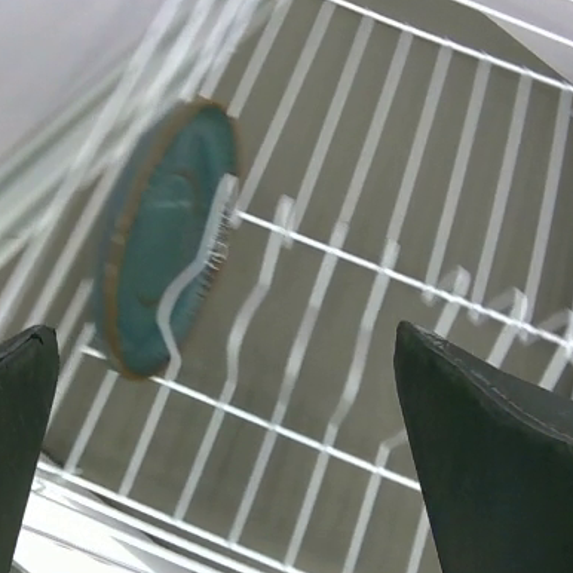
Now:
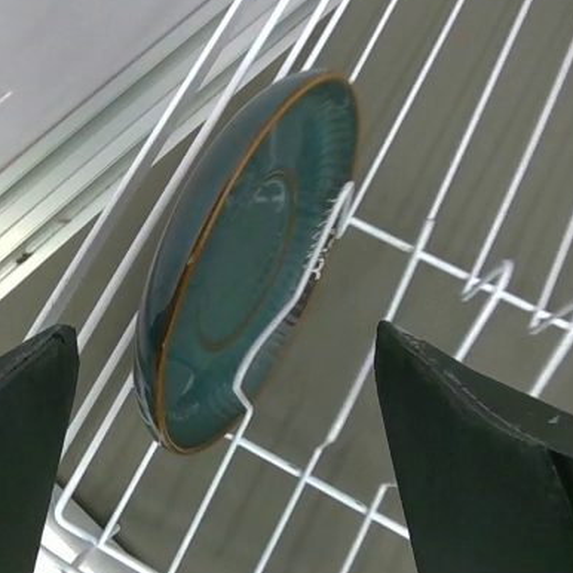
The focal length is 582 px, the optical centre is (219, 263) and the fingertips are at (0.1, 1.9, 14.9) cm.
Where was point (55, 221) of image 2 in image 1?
[5, 238]
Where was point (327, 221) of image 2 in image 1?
[217, 202]
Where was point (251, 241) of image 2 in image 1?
[165, 218]
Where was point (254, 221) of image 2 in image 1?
[167, 208]
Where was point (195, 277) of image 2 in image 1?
[127, 253]
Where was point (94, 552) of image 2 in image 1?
[59, 481]
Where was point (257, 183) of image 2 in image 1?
[164, 176]
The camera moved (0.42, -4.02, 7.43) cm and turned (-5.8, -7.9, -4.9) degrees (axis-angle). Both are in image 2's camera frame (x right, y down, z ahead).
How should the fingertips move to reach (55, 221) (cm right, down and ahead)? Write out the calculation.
Same point in image 1: (5, 238)
Lens distortion: small
Corrected for the turn = (5, 238) rotated by (5.8, 7.9, 4.9) degrees = (96, 166)
Disparity in y = 166 - 221 = -55 px
Pixels from centre = 166 - 263 = -97 px
Depth = (focal length * move down - pixels from centre * move ahead) / disparity = (582 * (-4.02) - (-97) * 7.43) / (-55) = (-2339.64 - (-720.71)) / (-55) = -1618.93 / (-55) = 29.4 cm
Right of the camera = (x - centre x) * depth / focal length = (55 - 219) * 29.4 / 582 = -8.3 cm
Down from the camera = (y - centre y) * depth / focal length = (221 - 263) * 29.4 / 582 = -2.1 cm
From the fingertips = (right, down, depth) - fingertips = (-8.3, -2.1, 29.4) - (0.1, 1.9, 14.9) = (-8.4, -4.0, 14.5) cm
Between the fingers? no
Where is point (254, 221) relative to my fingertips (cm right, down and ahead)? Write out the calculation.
Same point in image 1: (167, 208)
Lens distortion: small
Corrected for the turn = (167, 208) rotated by (5.8, 7.9, 4.9) degrees = (255, 147)
Disparity in y = 147 - 221 = -74 px
Pixels from centre = 147 - 263 = -116 px
Depth = (focal length * move down - pixels from centre * move ahead) / disparity = (582 * (-4.02) - (-116) * 7.43) / (-74) = (-2339.64 - (-861.88)) / (-74) = -1477.76 / (-74) = 20.0 cm
Right of the camera = (x - centre x) * depth / focal length = (254 - 219) * 20.0 / 582 = 1.2 cm
Down from the camera = (y - centre y) * depth / focal length = (221 - 263) * 20.0 / 582 = -1.4 cm
From the fingertips = (right, down, depth) - fingertips = (1.2, -1.4, 20.0) - (0.1, 1.9, 14.9) = (1.1, -3.3, 5.1) cm
Between the fingers? no
